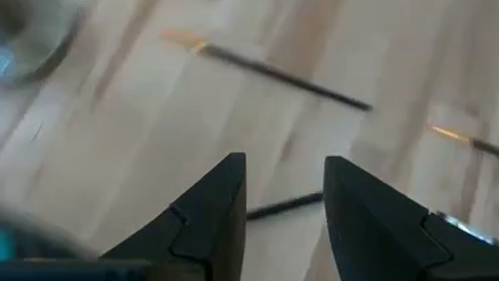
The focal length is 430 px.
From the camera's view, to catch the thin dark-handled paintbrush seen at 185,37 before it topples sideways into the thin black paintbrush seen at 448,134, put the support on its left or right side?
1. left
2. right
2.
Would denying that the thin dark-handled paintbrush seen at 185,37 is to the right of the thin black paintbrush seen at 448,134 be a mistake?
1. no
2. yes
1.
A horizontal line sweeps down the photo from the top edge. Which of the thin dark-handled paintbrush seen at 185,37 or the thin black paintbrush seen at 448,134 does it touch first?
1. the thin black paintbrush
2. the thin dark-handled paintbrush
2.
